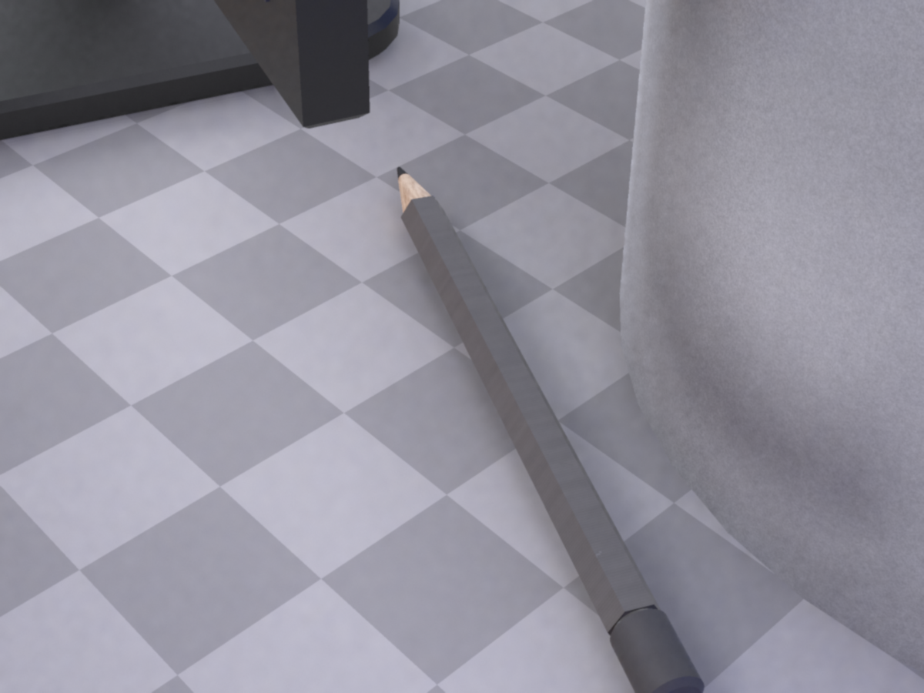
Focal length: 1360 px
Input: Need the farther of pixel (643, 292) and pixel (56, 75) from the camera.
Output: Pixel (56, 75)
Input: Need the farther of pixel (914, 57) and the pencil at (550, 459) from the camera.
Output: The pencil at (550, 459)
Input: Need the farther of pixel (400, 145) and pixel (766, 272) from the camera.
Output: Pixel (400, 145)
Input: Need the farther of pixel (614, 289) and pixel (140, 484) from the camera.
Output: Pixel (614, 289)
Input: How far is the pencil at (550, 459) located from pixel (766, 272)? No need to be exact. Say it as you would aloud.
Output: Five centimetres
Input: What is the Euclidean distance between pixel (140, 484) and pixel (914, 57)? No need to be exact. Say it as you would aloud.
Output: Fourteen centimetres
